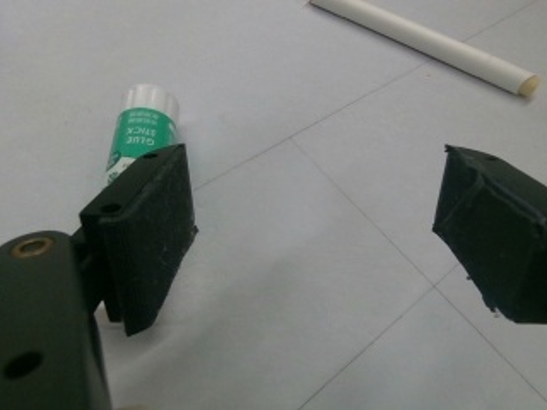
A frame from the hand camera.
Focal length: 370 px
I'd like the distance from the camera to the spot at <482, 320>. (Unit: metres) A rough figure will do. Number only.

0.13

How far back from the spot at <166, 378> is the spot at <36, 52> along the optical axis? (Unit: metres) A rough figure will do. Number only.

0.08

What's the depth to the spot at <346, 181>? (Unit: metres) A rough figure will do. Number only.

0.17

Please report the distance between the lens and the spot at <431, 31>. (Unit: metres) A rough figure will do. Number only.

0.21

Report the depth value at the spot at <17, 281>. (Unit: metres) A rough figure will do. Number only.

0.07

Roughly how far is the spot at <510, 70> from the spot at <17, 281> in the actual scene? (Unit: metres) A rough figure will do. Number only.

0.23

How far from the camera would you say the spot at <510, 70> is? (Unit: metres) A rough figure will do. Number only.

0.19

